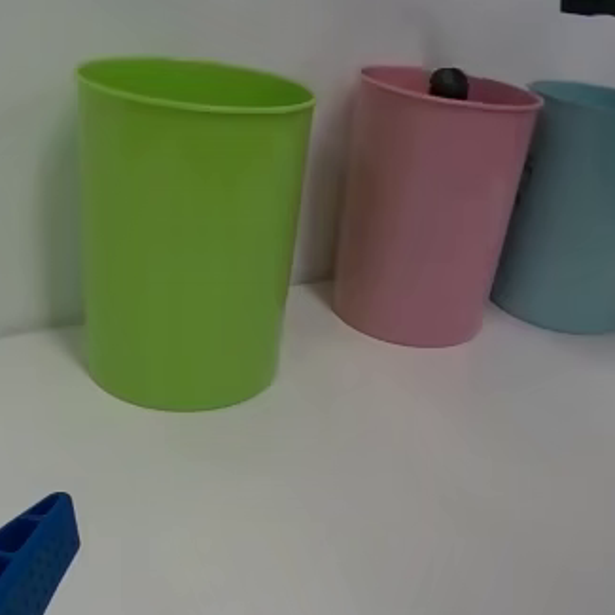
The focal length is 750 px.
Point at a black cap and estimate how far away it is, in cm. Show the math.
Location: (451, 80)
Edge pixels: (428, 83), (468, 83)
Span in the image = 468 − 428 = 40 px
Actual span ≈ 3.1 cm
Distance = focal length × actual span ÷ span in the image = 750 × 3.1 ÷ 40 = 58.1 cm
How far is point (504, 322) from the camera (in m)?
0.706
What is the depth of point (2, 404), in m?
0.484
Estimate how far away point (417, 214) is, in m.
0.578
